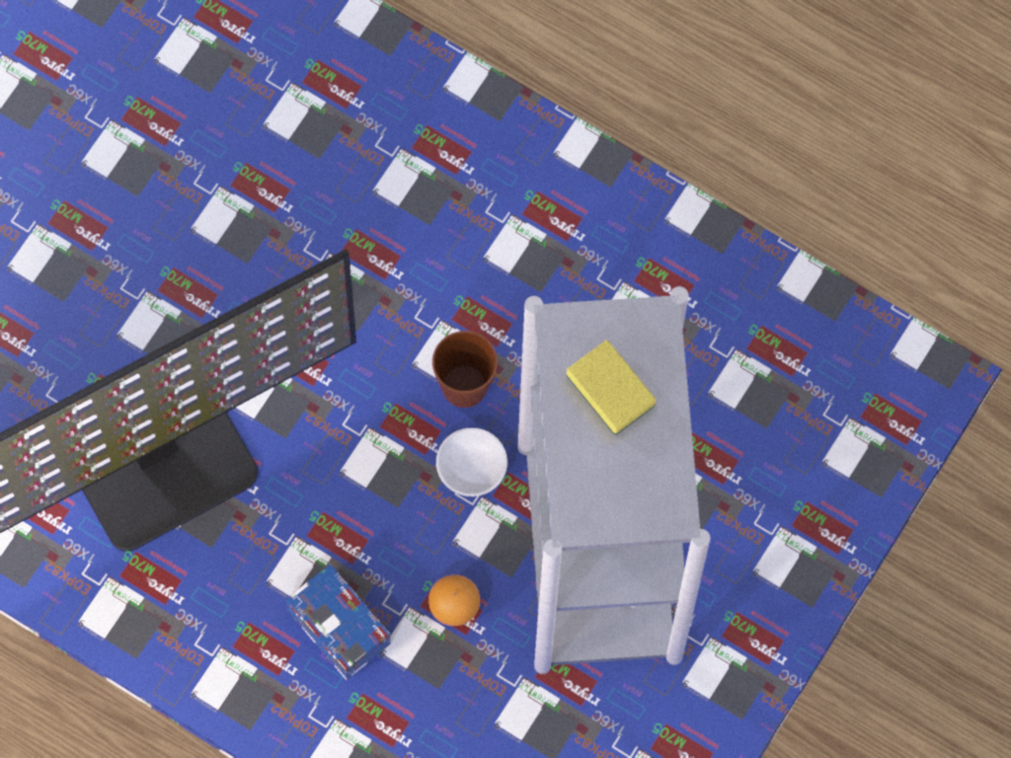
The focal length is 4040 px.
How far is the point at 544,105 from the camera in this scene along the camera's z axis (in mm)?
5581

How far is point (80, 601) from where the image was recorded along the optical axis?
5369mm

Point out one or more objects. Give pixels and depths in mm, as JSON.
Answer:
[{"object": "bowl", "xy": [471, 462], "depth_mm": 5426}, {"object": "box", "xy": [338, 621], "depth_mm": 5300}]

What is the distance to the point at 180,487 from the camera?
540.6cm

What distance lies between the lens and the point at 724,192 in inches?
254.88

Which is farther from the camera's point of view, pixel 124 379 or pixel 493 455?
pixel 493 455

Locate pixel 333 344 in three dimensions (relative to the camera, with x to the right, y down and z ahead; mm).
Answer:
(-227, -45, 5328)

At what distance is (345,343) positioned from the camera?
210.70 inches

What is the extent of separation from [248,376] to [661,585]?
0.62 metres

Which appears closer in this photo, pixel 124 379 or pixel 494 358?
pixel 124 379

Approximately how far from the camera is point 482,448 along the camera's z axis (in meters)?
5.43

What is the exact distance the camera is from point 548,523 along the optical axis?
199.90 inches

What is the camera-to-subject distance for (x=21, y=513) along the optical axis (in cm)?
526.3

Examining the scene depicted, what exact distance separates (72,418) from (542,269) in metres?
0.79

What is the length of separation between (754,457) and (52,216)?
101.4cm

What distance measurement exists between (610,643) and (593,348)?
644mm

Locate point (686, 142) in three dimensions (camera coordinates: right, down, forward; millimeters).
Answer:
(292, -381, 6498)

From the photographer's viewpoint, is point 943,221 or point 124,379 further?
point 943,221
